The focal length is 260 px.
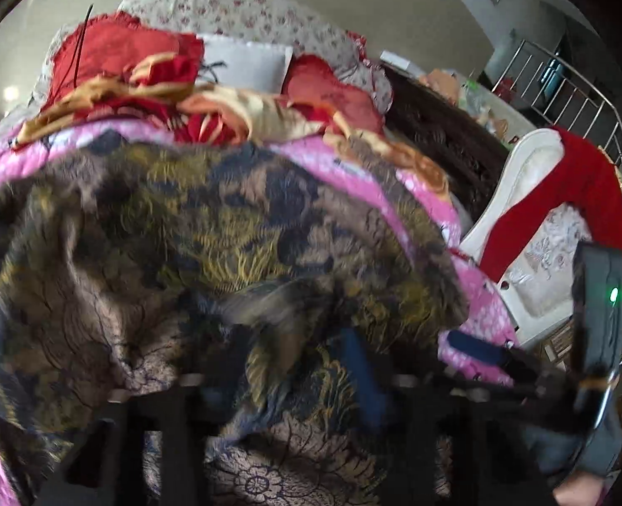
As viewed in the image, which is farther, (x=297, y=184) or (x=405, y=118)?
(x=405, y=118)

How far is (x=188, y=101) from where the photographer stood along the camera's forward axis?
244 millimetres

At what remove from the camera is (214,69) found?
1.556 ft

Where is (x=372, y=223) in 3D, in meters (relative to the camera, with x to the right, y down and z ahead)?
(0.055, -0.027, 0.223)

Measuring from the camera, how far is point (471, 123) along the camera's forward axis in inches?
31.94

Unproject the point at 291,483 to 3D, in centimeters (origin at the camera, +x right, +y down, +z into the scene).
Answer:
(-1.0, 14.3, 11.0)

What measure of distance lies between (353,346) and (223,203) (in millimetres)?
149

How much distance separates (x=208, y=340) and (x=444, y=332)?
0.248 metres

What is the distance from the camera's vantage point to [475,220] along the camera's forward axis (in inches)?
35.97

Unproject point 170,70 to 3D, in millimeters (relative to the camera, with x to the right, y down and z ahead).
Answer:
(-165, -226, 214)

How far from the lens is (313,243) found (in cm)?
22.0

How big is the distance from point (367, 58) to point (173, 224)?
109.5 centimetres

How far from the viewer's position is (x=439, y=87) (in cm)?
102.4

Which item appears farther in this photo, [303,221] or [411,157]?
[411,157]

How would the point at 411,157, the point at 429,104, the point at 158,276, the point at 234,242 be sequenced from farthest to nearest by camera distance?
the point at 429,104 > the point at 411,157 > the point at 234,242 > the point at 158,276

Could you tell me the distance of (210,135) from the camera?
0.787 feet

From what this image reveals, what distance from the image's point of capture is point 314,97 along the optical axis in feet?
2.268

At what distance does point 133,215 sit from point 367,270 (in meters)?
0.207

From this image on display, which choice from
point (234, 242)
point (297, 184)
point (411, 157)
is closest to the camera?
point (234, 242)

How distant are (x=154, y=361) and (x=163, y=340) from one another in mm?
16

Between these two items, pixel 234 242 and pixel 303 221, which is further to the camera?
pixel 303 221

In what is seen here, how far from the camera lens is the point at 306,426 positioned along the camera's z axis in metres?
0.145

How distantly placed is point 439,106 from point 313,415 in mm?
1244
